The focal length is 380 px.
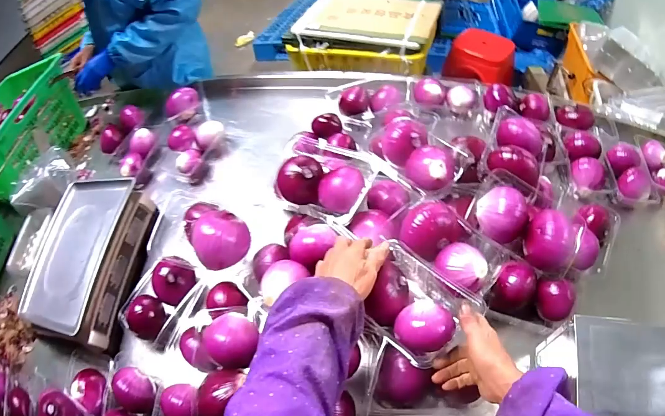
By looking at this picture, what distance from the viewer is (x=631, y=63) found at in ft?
3.494

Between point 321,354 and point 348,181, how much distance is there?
29.9 cm

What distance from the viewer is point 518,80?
1.818m

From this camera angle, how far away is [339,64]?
144.9cm

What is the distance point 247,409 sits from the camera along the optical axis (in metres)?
0.307

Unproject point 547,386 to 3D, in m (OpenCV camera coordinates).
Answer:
(0.206, 0.174, 0.302)

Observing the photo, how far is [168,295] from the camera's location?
609 millimetres

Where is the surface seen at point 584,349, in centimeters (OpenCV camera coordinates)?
(29.8, 16.6, 36.3)

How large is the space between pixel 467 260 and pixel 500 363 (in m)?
0.180

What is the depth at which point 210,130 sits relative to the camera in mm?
830

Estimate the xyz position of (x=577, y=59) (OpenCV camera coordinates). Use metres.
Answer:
(1.047, -0.736, 1.402)

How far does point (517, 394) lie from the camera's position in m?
0.313

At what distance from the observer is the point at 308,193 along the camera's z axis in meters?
0.643

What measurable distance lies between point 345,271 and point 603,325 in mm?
336

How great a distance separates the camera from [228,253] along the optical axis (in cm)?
57.2

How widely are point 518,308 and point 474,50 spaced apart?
1.382 metres

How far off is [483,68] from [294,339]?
154.3 centimetres
